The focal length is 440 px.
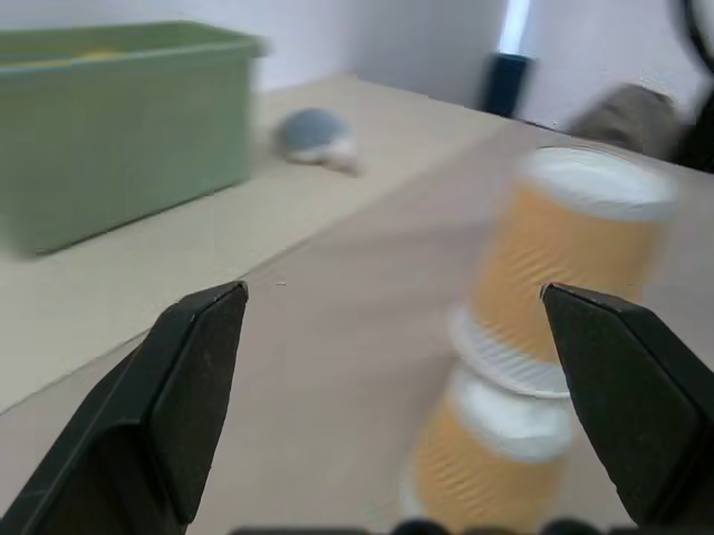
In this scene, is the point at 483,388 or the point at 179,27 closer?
the point at 483,388

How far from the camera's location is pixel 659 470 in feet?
0.210

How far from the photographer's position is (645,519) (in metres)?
0.067

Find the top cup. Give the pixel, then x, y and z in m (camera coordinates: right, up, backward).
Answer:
(569, 262), at (0.070, 0.002, -0.145)

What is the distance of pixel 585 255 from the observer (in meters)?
0.143

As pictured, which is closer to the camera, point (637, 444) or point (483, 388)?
point (637, 444)

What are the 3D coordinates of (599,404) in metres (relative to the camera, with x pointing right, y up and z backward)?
(0.044, -0.025, -0.080)

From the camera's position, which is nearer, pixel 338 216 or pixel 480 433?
pixel 480 433

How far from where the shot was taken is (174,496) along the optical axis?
64 mm

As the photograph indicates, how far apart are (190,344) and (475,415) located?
129 mm

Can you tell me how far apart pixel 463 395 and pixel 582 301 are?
97 mm

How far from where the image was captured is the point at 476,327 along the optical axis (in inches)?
6.93

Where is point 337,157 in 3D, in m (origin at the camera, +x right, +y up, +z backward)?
(-0.027, 0.141, -0.550)

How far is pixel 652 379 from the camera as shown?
0.067 metres

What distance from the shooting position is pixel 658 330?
73mm

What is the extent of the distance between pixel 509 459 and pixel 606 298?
99mm

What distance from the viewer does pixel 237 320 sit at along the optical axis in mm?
93

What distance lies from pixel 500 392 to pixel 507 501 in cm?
4.2
